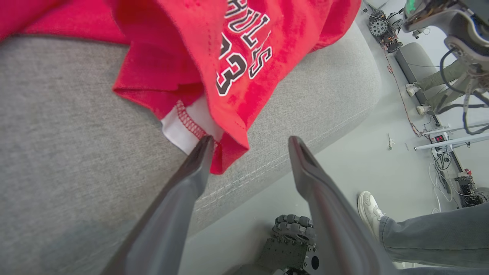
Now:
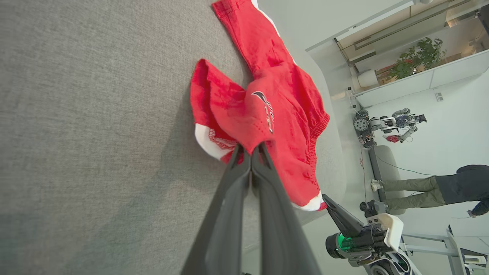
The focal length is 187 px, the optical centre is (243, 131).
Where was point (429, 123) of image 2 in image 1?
out of view
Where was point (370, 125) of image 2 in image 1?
[390, 24]
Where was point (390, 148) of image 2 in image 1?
[419, 44]
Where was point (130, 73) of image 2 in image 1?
out of view
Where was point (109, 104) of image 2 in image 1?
out of view
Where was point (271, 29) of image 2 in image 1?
out of view
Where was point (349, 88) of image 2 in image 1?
out of view
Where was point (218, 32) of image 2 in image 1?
out of view
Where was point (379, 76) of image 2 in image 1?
out of view
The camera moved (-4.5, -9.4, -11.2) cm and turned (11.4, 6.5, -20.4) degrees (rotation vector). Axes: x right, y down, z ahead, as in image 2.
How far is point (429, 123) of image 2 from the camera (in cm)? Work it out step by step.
In image 1: out of view, so can't triangulate
Estimated depth ~ 255.7 cm
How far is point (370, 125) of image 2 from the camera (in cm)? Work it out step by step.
In image 1: (390, 24)
Lens distortion: too large to triangulate
Estimated depth ~ 250.9 cm
